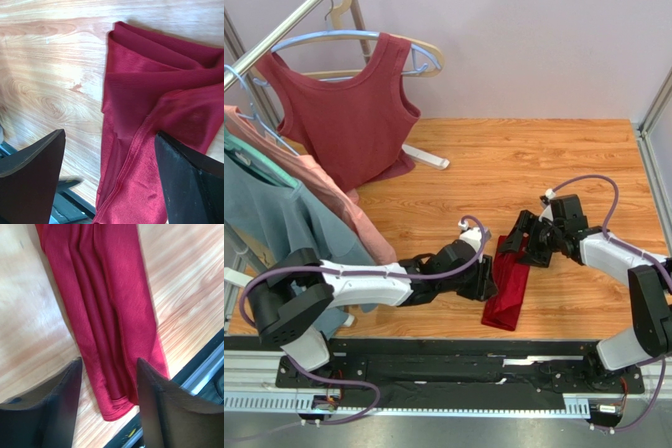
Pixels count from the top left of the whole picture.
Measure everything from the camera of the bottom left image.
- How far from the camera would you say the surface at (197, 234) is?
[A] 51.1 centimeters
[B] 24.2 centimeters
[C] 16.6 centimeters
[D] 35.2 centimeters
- B
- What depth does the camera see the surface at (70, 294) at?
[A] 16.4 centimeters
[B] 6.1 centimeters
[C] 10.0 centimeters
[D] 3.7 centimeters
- A
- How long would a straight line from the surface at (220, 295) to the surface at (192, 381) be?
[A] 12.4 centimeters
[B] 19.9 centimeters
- A
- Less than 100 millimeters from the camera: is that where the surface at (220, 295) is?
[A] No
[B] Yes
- A
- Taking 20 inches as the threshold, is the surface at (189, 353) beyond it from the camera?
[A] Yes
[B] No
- B
